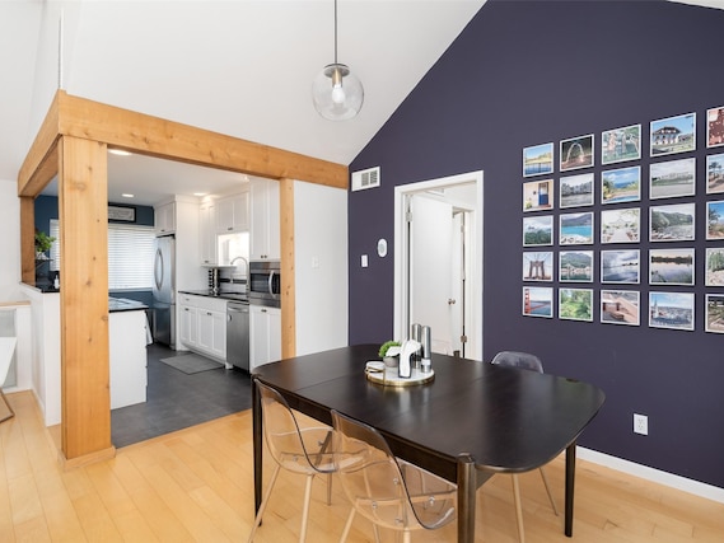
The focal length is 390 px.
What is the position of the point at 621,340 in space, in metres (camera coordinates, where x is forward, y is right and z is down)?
(2.44, 1.64, 0.43)

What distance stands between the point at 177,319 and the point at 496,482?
5.27 meters

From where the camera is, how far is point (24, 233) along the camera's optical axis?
4.69 meters

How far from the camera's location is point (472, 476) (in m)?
1.07

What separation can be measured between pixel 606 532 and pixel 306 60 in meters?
3.48

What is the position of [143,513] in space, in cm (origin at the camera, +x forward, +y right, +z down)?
(209, -114, 126)

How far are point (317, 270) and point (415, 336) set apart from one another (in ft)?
7.11

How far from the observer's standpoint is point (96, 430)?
2.65m

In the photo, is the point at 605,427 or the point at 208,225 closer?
the point at 605,427

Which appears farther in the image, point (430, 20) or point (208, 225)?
point (208, 225)

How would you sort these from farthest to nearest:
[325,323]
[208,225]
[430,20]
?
[208,225], [325,323], [430,20]

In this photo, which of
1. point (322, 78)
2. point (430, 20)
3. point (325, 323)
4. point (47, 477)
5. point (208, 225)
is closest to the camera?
point (322, 78)

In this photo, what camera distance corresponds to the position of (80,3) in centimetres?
210

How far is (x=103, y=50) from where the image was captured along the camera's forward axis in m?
2.35

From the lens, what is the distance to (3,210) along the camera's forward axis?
4.56 meters

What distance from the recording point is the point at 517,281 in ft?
9.51

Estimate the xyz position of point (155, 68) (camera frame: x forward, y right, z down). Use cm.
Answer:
(256, -132, -131)

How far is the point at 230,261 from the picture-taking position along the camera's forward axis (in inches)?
229

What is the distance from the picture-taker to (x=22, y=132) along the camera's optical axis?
380 centimetres

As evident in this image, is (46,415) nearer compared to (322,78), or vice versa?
(322,78)

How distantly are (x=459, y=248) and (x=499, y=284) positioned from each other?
1.84m

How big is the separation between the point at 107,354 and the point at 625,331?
3.40 m

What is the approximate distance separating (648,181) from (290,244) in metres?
2.84
